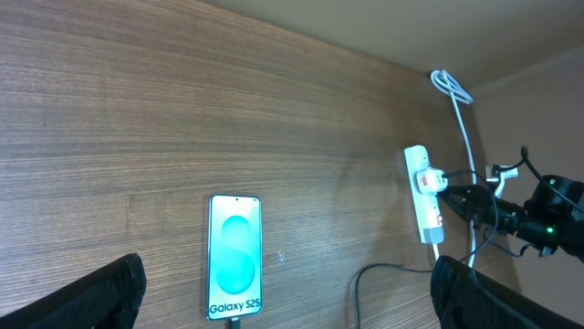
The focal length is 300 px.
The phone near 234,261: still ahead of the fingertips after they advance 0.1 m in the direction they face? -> yes
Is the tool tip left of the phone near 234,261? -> no
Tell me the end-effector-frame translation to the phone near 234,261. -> 0.072 m to the left, 0.194 m down and 0.204 m forward
